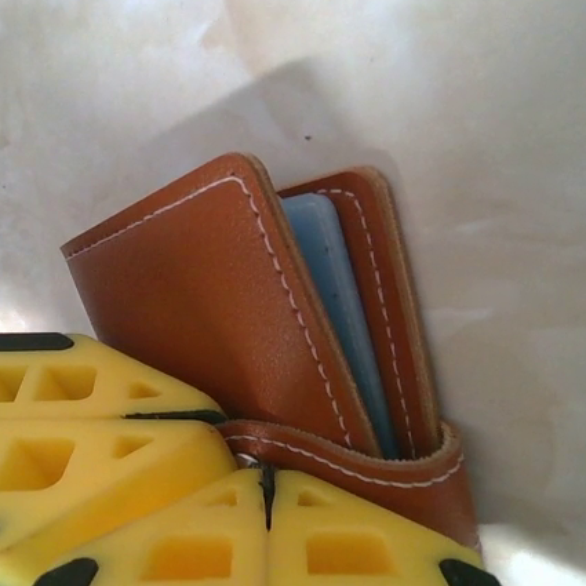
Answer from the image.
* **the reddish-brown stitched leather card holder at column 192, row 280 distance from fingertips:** 0.040 m
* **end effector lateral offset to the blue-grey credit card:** right: 0.006 m
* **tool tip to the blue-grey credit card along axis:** 0.008 m
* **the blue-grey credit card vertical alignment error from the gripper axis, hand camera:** up: 0.048 m
